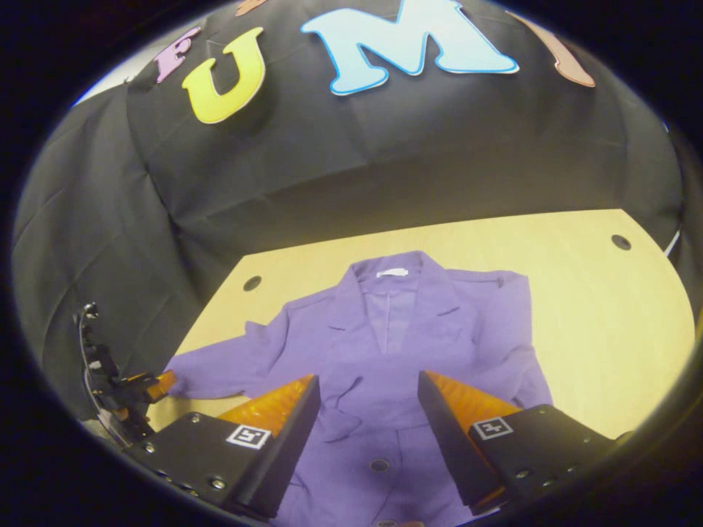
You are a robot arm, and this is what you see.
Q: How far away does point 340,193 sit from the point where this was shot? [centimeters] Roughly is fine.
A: around 50cm
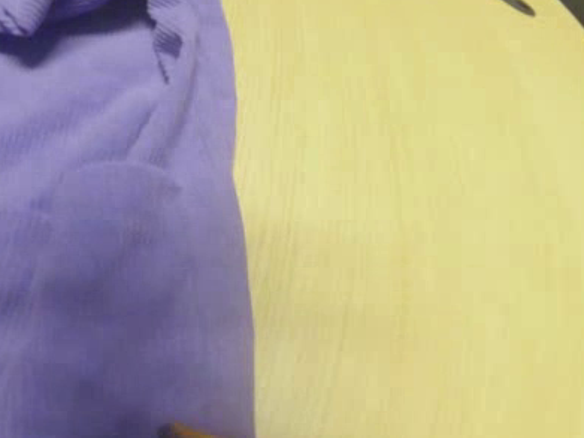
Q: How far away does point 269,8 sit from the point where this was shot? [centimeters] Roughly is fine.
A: around 30cm
